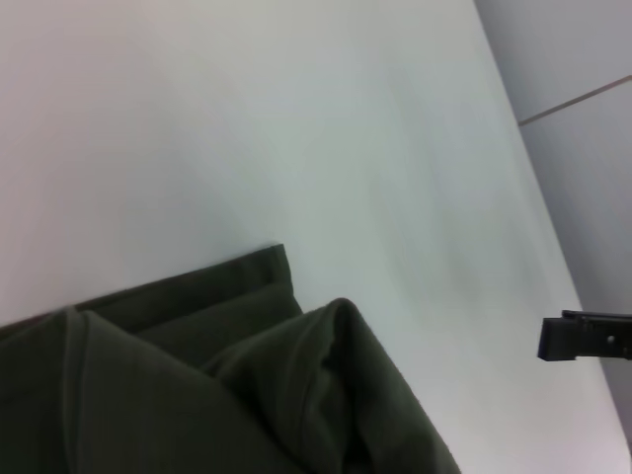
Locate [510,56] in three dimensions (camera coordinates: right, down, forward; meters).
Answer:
(0.218, -0.200, 0.657)

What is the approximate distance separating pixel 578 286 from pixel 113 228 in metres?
0.552

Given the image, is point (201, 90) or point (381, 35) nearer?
point (201, 90)

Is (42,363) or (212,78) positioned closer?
(42,363)

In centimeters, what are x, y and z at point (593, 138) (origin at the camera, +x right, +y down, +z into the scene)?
(29.3, -10.6, 62.5)

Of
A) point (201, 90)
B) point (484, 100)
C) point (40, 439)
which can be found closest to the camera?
point (40, 439)

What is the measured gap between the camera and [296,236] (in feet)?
1.177

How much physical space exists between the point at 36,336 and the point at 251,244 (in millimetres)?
126

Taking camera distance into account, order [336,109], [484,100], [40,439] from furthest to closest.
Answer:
[484,100] → [336,109] → [40,439]

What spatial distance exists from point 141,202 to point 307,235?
112 mm

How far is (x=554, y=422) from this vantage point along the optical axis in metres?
0.528

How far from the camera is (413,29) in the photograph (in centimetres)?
53.7

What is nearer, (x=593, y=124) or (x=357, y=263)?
(x=357, y=263)

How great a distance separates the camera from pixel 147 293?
275mm

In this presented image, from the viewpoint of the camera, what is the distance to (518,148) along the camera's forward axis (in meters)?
0.637

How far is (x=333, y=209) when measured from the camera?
1.280 ft

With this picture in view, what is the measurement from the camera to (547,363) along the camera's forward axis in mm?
550

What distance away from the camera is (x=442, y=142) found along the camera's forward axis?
521 millimetres

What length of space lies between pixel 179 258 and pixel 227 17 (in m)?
0.162

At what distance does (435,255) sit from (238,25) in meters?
0.222

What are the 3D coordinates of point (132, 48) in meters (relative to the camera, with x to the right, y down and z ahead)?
(-0.090, -0.098, 0.309)

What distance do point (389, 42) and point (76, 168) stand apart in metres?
0.315

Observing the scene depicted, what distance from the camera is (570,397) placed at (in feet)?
1.851
